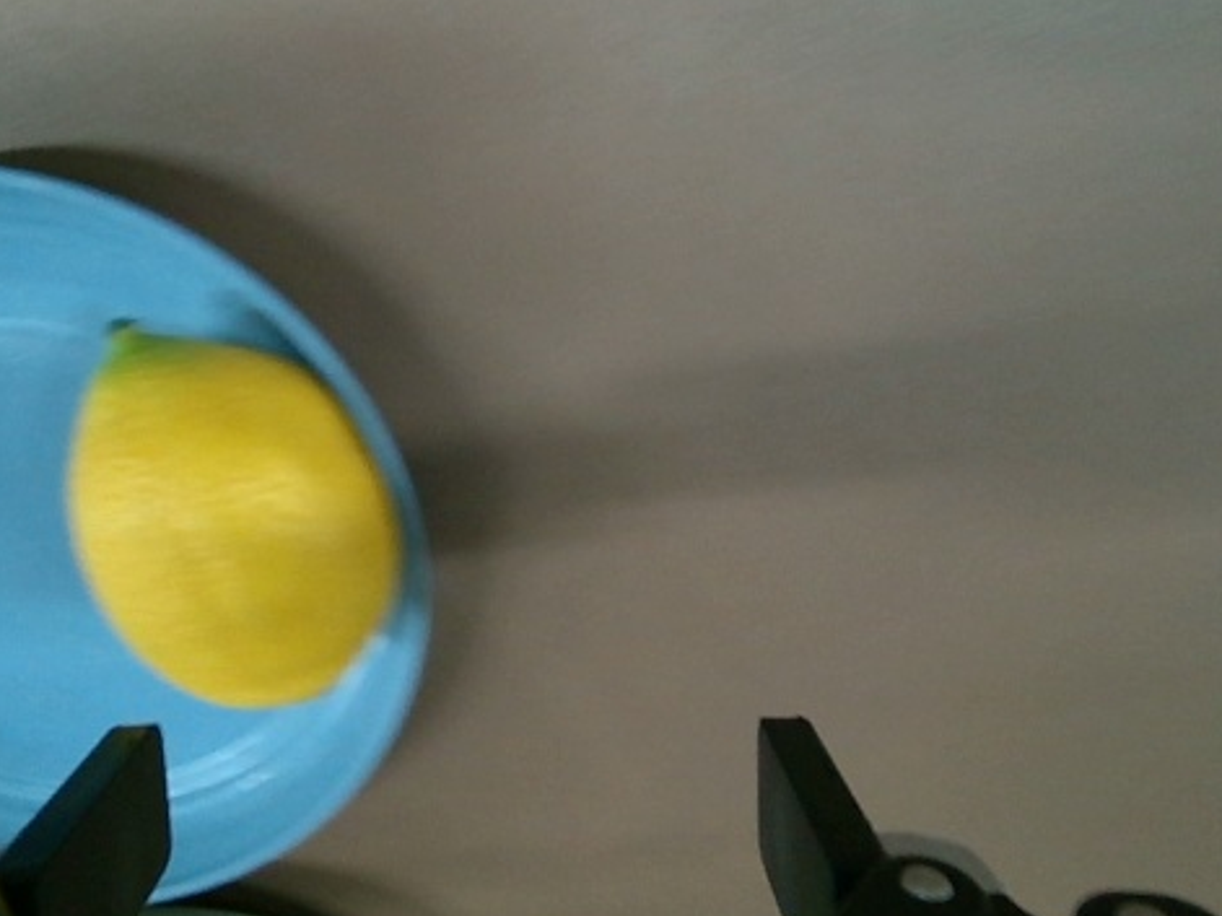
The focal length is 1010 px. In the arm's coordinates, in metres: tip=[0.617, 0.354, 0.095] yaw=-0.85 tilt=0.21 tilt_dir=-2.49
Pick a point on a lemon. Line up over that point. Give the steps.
Lemon: at (234, 533)
Where the gripper would land: (491, 485)
Offset right in the picture ≈ -0.050 m
Offset up in the picture ≈ 0.012 m (measured in the arm's xy plane; from this camera angle, the point appears below the landing spot)
Picture right, in the arm's axes = (cos(yaw), sin(yaw)) = (cos(-0.85), sin(-0.85)) = (0.660, -0.751)
Picture up, in the arm's axes = (-sin(yaw), cos(yaw)) = (0.751, 0.660)
Move = offset right × picture right + offset up × picture up = -0.050 × (0.660, -0.751) + 0.012 × (0.751, 0.660) = (-0.024, 0.045) m
New position = tip + move = (0.617, 0.354) + (-0.024, 0.045) = (0.593, 0.399) m
Distance to move = √((-0.024)² + 0.045²) = 0.051 m
Already lined up (within 0.02 m)? 0.051 ≥ 0.02, so no
